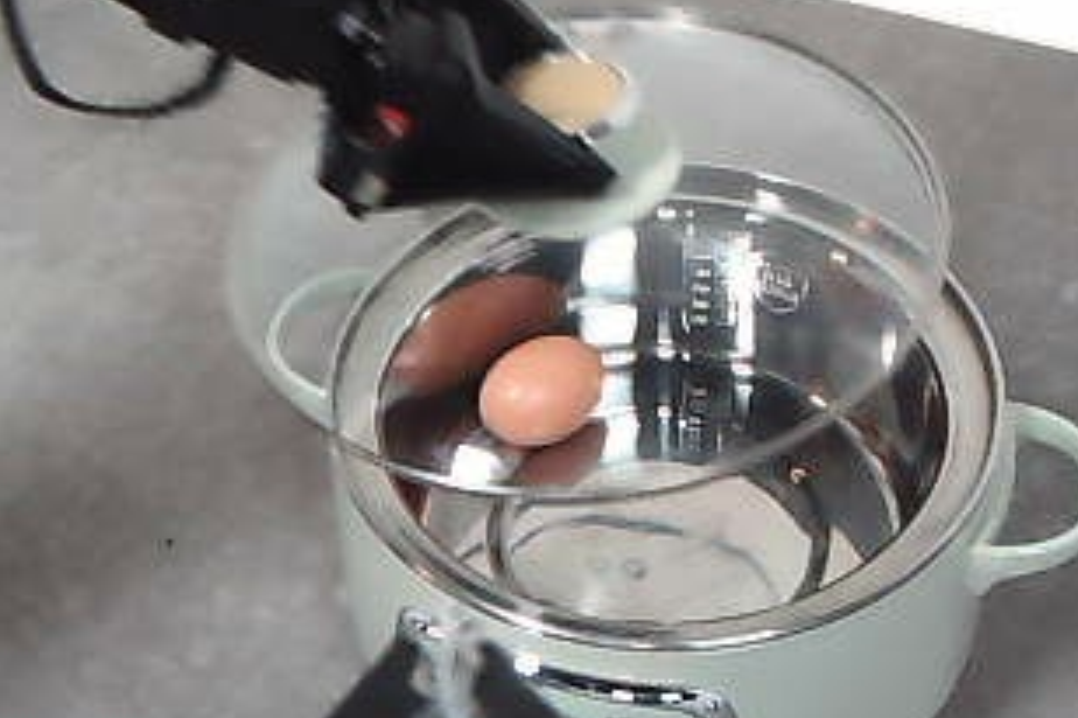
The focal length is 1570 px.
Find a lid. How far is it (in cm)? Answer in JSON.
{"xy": [747, 281], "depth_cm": 62.0}
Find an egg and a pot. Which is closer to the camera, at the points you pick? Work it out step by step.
Egg: pixel (537, 390), depth ≈ 63.1 cm
Pot: pixel (852, 653), depth ≈ 50.0 cm
Depths: 50.0 < 63.1
Closer to the camera: pot
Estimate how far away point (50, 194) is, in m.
0.876
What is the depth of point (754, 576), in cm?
63.2
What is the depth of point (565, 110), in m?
0.505
